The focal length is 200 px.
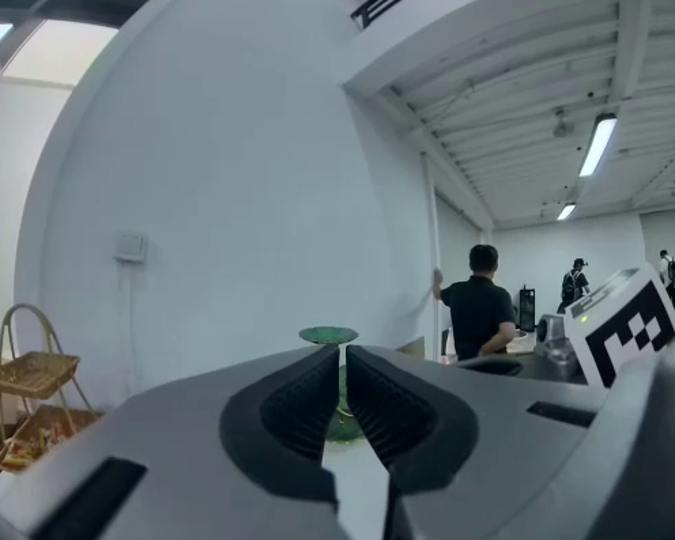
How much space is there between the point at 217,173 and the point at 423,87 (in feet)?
5.578

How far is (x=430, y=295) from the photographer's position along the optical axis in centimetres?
169.4

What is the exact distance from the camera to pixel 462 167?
231.2cm

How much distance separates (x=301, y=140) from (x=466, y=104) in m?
1.616

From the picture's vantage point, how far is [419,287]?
5.074 feet

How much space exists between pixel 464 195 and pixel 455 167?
65.9 centimetres

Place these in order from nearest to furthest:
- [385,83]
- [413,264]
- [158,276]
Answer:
[158,276] < [385,83] < [413,264]

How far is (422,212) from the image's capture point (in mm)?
1649

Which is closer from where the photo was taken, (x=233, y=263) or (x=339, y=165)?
(x=233, y=263)

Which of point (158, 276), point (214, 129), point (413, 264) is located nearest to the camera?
point (158, 276)

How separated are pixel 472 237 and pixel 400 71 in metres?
3.758

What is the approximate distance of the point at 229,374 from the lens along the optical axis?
7.9cm

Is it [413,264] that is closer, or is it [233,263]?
[233,263]

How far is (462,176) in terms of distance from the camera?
236.9 centimetres

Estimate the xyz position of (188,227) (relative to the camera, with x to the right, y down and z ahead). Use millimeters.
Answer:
(-470, -122, 559)

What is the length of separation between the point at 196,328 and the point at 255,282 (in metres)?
0.247

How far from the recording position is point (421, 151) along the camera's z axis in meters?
1.736

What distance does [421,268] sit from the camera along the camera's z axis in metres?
1.573

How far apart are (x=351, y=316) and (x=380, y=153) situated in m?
1.081

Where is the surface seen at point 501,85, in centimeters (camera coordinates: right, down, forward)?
(132.1, -144.0, 96.4)

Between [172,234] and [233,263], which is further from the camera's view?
[233,263]

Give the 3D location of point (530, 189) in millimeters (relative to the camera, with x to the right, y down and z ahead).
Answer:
(3228, -1252, 2482)

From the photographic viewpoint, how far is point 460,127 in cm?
157.6
